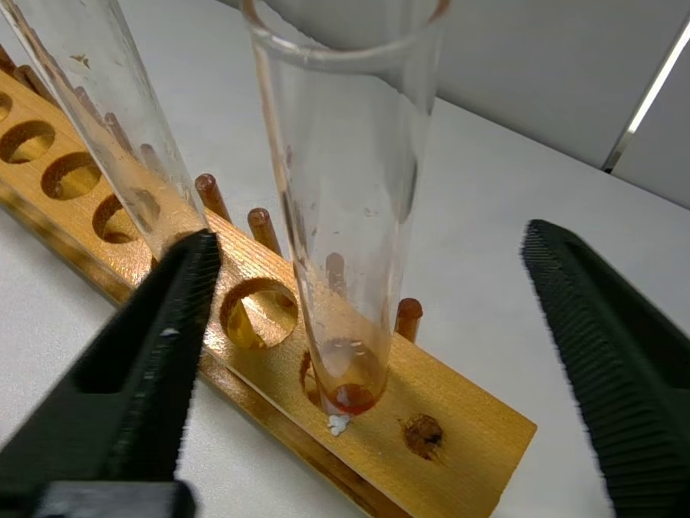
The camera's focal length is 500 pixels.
The depth at the spot at (200,168) is twelve inches.
By my estimate, the spot at (552,366) is nine inches from the camera.
The 3D distance between the spot at (28,442) and the spot at (200,168) comes to ten inches.
The spot at (70,136) is at a depth of seven inches.
The real-world distance between the spot at (70,506) and the spot at (136,6) is approximately seventeen inches.
When the spot at (136,6) and the spot at (28,442) are compared by camera distance, the farther is the spot at (136,6).
The spot at (491,99) appears at a camera distance of twelve inches.
